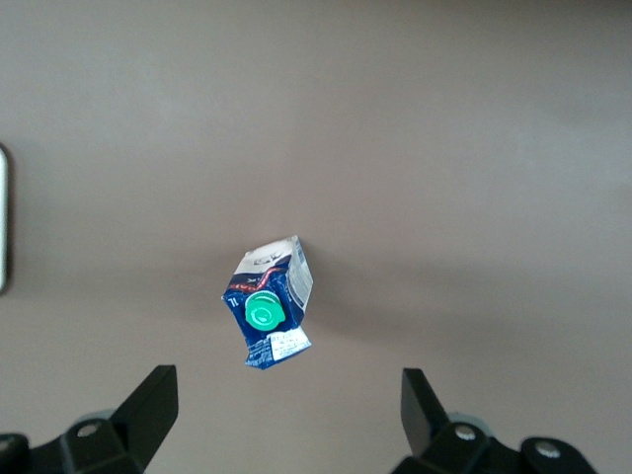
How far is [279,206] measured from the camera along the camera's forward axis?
50.7 centimetres

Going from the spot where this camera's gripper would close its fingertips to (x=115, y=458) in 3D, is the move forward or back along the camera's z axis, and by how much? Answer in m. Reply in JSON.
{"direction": "back", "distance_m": 0.071}

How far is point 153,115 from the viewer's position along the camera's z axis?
1.592 ft

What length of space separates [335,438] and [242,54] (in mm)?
551

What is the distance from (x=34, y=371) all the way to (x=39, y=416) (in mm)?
71

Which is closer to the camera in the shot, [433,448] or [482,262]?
[433,448]

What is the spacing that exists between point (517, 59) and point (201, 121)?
0.407 m

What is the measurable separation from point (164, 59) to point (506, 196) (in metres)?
0.473

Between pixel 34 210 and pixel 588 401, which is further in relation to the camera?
pixel 588 401

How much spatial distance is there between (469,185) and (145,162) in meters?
0.426

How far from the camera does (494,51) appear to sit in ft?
1.554

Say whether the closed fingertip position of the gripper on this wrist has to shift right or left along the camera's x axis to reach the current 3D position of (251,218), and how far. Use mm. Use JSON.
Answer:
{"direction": "left", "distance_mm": 79}

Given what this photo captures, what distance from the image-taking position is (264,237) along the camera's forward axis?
1.687 ft

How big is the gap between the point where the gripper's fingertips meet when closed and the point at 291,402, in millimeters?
434

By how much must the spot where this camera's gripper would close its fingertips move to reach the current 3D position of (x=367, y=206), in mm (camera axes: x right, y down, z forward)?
(76, -102, 344)

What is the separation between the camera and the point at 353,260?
0.520m

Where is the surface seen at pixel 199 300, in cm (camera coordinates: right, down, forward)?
(-16.5, 8.6, 53.0)

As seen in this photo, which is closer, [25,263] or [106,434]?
[106,434]

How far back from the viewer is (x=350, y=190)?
503 millimetres

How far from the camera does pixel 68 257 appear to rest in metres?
0.518

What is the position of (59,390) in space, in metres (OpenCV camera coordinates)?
(-0.378, 0.222, 0.552)

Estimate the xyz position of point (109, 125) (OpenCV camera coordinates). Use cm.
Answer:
(-26.9, -14.5, 48.7)

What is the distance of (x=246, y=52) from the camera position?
0.473 m

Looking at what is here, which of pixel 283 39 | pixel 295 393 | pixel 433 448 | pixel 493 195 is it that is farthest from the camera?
pixel 295 393

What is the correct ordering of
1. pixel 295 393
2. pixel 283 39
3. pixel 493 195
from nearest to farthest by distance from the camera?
pixel 283 39, pixel 493 195, pixel 295 393

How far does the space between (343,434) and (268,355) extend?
30.6 centimetres

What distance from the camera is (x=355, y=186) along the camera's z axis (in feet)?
1.649
